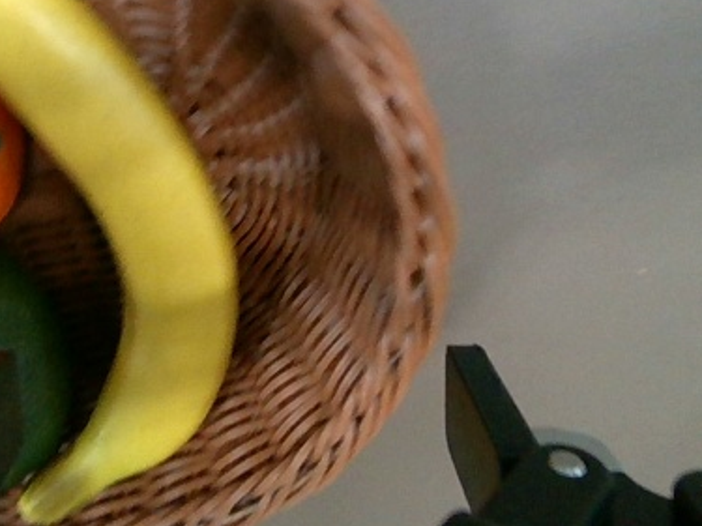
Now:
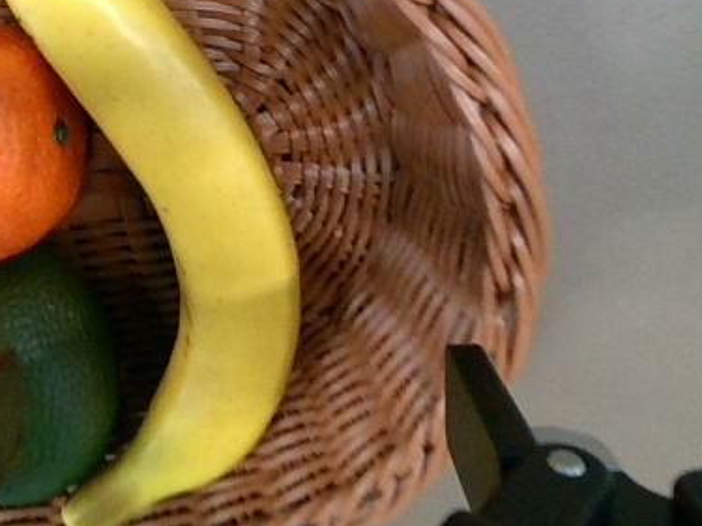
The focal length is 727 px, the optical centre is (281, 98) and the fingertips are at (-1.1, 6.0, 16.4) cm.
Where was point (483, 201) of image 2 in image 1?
[393, 191]
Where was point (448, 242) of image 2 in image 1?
[369, 228]
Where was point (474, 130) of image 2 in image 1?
[381, 127]
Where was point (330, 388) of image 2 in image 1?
[269, 369]
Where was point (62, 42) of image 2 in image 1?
out of view
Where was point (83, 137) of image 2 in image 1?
[20, 143]
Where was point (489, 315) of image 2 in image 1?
[404, 294]
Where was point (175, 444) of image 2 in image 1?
[124, 432]
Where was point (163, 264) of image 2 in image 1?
[108, 261]
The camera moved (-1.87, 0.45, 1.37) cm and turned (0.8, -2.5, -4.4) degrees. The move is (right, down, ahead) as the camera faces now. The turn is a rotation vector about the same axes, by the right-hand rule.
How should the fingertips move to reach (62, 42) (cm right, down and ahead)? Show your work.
Same point in image 1: out of view, so can't triangulate
Depth by eye ≈ 19.2 cm
Right of the camera = (x − centre x) × depth ÷ focal length = (62 − 281) × 19.2 ÷ 727 = -5.8 cm
Down from the camera = (y − centre y) × depth ÷ focal length = (42 − 98) × 19.2 ÷ 727 = -1.5 cm
Offset = (right, down, depth) − fingertips = (-5.8, -1.5, 19.2) − (-1.1, 6.0, 16.4) = (-4.7, -7.5, 2.8) cm
Between the fingers? no
